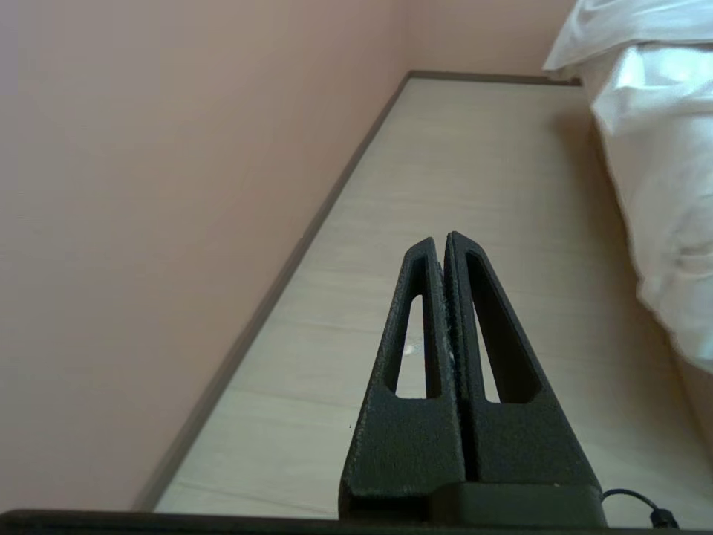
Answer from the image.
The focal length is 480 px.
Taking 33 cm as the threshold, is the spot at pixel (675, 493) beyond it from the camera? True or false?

true

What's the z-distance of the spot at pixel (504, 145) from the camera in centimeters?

176.1

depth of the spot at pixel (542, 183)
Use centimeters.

151.7

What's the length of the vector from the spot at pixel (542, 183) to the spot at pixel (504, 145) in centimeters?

30.8

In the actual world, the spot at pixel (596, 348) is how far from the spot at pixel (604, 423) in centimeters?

18.2

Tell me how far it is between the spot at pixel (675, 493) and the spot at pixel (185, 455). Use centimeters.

78.8

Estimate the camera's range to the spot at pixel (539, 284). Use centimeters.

111.5

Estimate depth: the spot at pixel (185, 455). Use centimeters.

81.9

